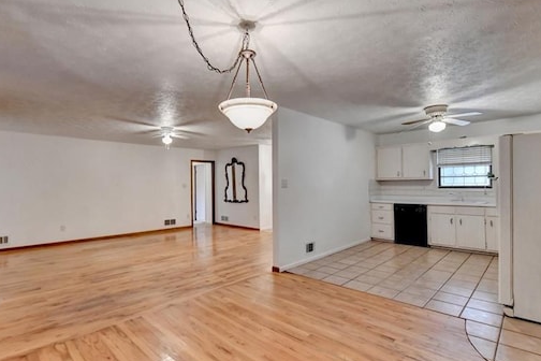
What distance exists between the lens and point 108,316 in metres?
3.01

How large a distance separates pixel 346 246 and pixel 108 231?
5.54 metres

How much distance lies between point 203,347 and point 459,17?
10.1 ft

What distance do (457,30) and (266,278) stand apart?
340cm

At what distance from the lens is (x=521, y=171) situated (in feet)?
10.5

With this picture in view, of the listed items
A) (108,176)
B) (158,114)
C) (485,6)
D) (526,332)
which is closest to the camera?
(485,6)

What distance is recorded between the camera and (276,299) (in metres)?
3.53

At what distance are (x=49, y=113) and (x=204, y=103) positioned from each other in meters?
2.48

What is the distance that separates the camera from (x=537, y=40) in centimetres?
256

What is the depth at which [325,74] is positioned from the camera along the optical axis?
10.4ft

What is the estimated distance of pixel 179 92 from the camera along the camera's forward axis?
143 inches

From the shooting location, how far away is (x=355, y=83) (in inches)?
138

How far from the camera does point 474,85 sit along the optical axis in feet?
12.1

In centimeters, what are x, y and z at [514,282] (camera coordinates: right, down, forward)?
(233, 97, 318)

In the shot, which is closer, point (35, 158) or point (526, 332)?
point (526, 332)

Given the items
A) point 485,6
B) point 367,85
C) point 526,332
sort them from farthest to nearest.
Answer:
point 367,85 > point 526,332 > point 485,6

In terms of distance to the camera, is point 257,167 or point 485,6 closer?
point 485,6

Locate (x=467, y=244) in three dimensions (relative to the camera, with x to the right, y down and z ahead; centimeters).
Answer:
(346, 112, 578)

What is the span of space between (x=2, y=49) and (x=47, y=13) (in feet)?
2.98

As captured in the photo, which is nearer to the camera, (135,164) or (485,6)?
(485,6)

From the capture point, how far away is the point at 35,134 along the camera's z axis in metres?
6.13

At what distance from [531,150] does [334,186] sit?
2939 mm

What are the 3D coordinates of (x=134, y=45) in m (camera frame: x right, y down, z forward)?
(-1.09, -1.08, 2.36)
